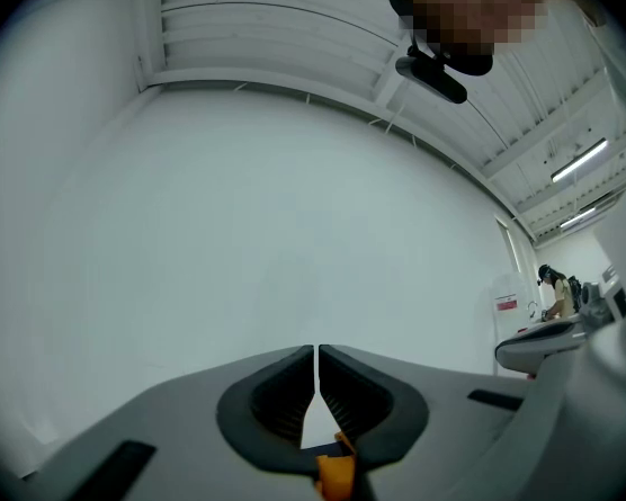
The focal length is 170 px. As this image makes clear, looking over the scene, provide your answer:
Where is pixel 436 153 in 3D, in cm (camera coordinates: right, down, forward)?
(133.4, -108.6, 149.8)

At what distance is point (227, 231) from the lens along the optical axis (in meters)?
0.566

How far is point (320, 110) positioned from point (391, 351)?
1.572 meters

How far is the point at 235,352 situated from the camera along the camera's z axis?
0.429m

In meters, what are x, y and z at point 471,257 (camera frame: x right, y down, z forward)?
(1.152, 0.027, 0.971)

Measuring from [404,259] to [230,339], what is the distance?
0.786 m

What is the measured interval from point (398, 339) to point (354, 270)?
336mm

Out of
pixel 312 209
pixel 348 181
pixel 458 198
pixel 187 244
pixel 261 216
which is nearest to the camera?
pixel 187 244

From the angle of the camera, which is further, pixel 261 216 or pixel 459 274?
pixel 459 274

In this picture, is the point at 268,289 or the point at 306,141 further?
the point at 306,141

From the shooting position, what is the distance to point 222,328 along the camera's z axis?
44.6 centimetres

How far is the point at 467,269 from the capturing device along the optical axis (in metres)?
0.903

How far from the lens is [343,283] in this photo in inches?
24.22

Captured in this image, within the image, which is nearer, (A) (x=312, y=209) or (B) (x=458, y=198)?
(A) (x=312, y=209)

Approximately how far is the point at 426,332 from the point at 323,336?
499 mm

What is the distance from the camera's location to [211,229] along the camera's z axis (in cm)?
55.2

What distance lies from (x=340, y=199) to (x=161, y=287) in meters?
0.785

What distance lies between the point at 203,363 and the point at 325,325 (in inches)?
15.99

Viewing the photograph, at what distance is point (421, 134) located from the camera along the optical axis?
1251 mm

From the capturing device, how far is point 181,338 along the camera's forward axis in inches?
15.62

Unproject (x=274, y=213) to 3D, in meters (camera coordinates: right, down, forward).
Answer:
(-0.150, -0.145, 0.646)

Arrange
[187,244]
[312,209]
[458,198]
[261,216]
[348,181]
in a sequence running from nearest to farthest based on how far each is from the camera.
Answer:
[187,244] < [261,216] < [312,209] < [348,181] < [458,198]

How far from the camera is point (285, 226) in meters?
0.636
